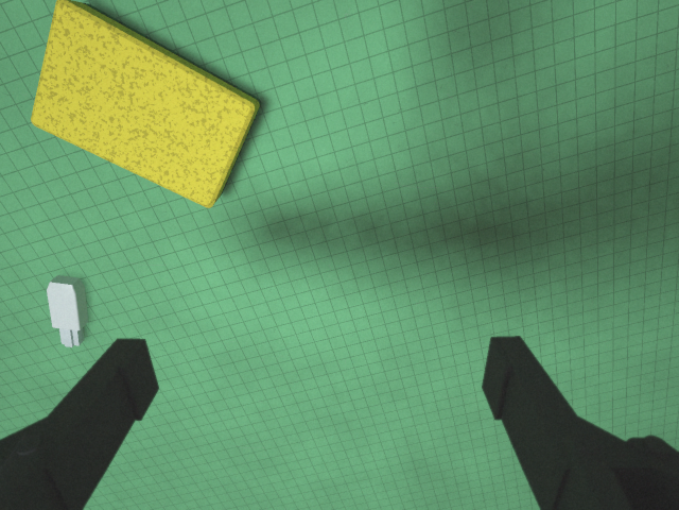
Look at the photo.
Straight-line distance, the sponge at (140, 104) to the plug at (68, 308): 14.9 cm.
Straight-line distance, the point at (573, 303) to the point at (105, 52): 31.6 cm.
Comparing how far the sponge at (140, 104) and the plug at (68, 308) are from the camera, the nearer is the sponge.
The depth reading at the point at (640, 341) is 30.3 cm.
